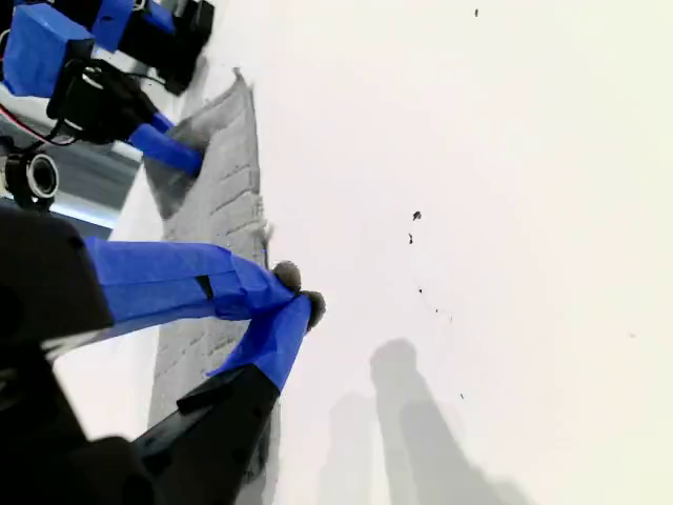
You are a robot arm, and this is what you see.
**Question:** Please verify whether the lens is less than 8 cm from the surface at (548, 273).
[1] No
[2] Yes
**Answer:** 1

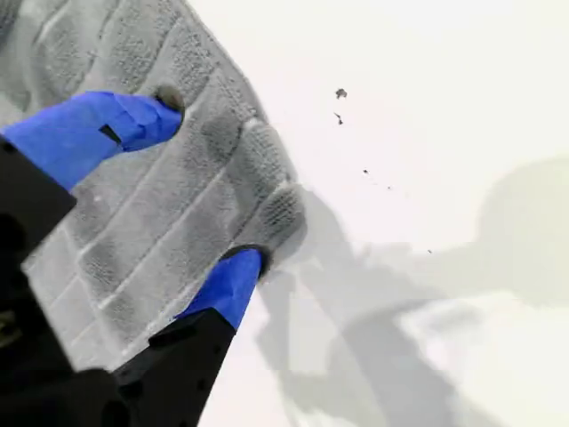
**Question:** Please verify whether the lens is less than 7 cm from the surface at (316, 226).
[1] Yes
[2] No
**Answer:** 2

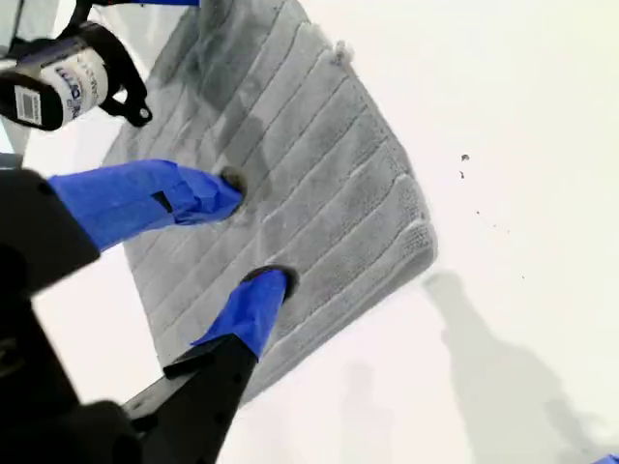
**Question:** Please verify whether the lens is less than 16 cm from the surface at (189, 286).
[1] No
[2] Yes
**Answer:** 1

